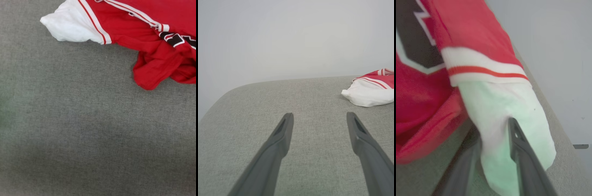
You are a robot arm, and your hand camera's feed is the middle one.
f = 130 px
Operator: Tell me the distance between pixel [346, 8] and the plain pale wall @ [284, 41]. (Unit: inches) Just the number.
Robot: 9.4
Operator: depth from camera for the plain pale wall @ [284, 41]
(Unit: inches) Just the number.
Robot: 19.3
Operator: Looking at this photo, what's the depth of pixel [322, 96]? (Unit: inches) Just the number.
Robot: 11.5
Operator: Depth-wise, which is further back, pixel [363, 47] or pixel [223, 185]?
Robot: pixel [363, 47]
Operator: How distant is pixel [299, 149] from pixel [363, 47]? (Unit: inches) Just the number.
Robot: 18.3
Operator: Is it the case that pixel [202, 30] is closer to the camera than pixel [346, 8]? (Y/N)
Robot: N
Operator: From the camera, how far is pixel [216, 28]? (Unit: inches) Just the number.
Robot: 18.5
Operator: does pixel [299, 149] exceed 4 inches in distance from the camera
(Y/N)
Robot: Y
